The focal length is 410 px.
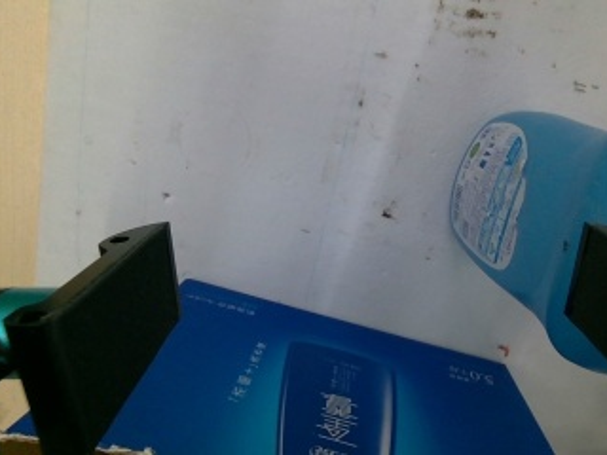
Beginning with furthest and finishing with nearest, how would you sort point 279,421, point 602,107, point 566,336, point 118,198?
point 118,198 → point 602,107 → point 279,421 → point 566,336

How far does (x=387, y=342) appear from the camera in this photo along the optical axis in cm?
28.6

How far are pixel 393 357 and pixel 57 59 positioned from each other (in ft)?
0.98

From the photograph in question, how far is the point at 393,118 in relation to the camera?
264 millimetres

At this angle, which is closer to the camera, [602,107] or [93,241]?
[602,107]

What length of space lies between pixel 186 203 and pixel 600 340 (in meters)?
0.26

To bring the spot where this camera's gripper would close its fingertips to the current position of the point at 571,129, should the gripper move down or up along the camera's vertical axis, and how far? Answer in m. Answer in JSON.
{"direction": "up", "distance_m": 0.047}

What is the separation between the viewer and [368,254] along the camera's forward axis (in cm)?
28.9

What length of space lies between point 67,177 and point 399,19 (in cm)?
25.0

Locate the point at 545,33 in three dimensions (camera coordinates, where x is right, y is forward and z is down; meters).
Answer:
(0.148, 0.239, -0.119)

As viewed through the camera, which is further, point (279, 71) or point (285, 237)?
point (285, 237)

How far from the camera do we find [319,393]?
216mm

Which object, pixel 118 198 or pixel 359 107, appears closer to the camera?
pixel 359 107

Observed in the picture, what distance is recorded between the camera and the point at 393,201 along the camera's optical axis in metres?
0.28

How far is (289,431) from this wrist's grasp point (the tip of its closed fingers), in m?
0.12

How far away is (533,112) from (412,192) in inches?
3.42

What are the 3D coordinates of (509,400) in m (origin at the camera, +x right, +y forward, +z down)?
(0.130, 0.250, 0.110)

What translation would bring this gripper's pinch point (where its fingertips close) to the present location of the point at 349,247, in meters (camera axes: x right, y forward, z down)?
(0.015, 0.177, 0.007)

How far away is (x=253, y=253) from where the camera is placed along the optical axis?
11.83 inches

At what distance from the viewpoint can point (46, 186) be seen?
0.31 m

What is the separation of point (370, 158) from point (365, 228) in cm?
4.8

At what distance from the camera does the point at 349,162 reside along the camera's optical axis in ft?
0.90

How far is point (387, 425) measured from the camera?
0.20m

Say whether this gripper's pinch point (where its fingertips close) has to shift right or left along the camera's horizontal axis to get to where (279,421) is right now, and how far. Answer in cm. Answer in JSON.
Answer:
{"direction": "left", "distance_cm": 2.9}

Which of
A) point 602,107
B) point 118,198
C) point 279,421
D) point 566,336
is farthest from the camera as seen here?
point 118,198

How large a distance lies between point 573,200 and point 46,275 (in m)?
0.35

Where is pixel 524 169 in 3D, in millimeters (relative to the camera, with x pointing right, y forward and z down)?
(91, 162, -24)
